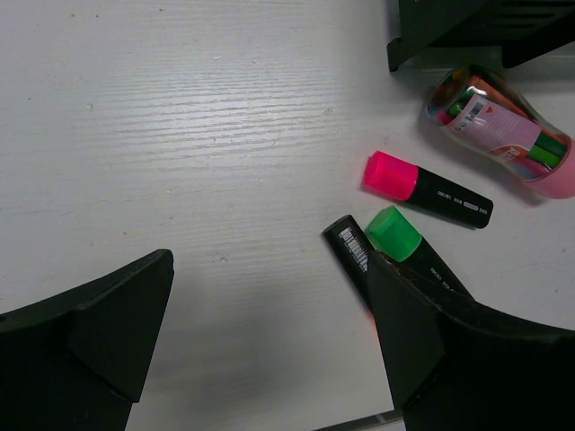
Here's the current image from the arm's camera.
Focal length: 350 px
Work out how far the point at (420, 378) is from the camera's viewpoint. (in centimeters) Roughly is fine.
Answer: 9 centimeters
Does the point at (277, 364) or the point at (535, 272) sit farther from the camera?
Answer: the point at (535, 272)
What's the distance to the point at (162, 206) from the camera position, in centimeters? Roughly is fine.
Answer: 22 centimeters
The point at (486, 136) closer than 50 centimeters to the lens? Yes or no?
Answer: yes
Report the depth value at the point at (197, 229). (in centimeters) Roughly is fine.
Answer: 23 centimeters
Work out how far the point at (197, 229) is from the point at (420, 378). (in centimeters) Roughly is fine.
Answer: 17 centimeters
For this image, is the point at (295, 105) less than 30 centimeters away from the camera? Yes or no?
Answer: yes
